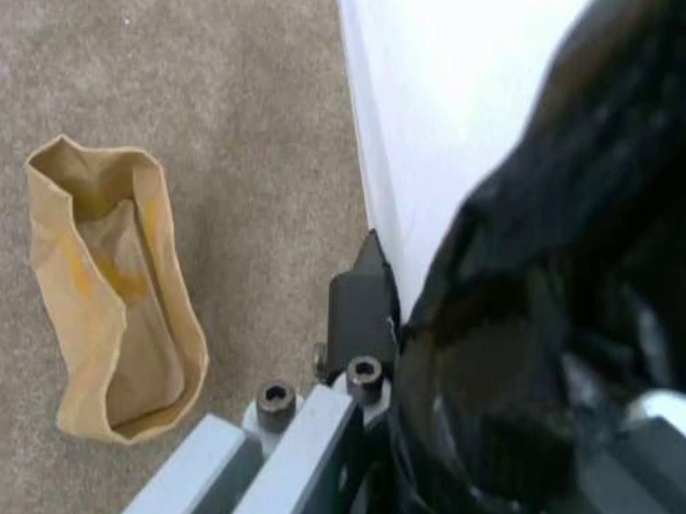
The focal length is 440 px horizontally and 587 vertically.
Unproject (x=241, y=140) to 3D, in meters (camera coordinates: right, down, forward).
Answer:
(-0.101, -0.087, 0.442)

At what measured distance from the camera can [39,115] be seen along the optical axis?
382mm

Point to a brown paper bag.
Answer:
(114,293)

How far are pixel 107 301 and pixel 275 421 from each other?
265mm

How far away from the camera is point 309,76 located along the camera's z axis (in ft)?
1.621

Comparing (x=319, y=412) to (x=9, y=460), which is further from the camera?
(x=9, y=460)

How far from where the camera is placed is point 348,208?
1.515 feet

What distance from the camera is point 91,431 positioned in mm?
281

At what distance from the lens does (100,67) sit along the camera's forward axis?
0.414 metres

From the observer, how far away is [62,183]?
1.048 ft

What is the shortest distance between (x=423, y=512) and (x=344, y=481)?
16mm

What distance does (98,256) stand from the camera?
354 mm

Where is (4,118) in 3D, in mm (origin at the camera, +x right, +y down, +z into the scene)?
(-285, -87, 371)

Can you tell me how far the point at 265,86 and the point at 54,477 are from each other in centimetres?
32.3

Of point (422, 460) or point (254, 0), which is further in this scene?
point (254, 0)

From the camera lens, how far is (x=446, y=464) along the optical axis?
0.248 feet

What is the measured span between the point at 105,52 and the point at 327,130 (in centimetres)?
22.1

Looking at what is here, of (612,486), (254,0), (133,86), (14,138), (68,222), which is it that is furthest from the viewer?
(254,0)
